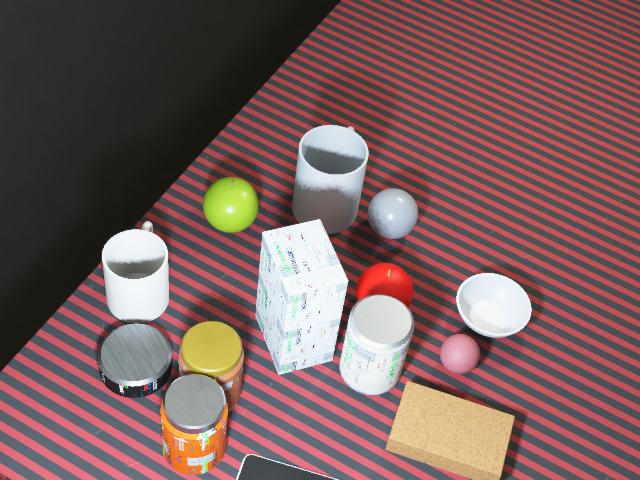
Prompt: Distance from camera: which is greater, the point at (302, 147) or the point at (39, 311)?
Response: the point at (39, 311)

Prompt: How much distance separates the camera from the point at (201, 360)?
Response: approximately 3.7 feet

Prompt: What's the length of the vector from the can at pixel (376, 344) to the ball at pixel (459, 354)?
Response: approximately 0.4 feet

